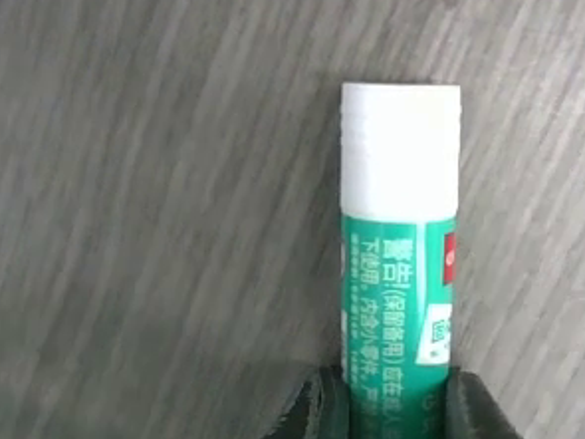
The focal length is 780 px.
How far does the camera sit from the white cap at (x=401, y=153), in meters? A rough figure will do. 0.12 meters, roughly.
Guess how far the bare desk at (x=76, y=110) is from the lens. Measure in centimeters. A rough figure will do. 15 centimeters.
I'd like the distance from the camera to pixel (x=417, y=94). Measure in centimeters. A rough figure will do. The camera is 12 centimeters from pixel (x=417, y=94).
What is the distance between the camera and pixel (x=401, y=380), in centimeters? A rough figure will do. Roughly 13 centimeters.
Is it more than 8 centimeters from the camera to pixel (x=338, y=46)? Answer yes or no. Yes.
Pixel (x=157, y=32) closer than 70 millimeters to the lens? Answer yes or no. No.
